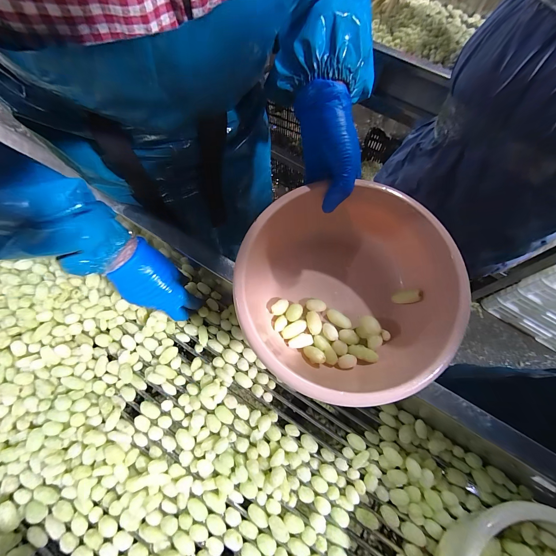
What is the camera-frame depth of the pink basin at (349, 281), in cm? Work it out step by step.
Edges: (232, 293), (471, 293)
Actual size across the line of sight ≈ 29.2 cm
Apparent size = 471 - 232 = 239 px
Focal length ≈ 250 px
Distance = focal length * actual size / apparent size = 250 * 29.2 / 239 = 30.5 cm
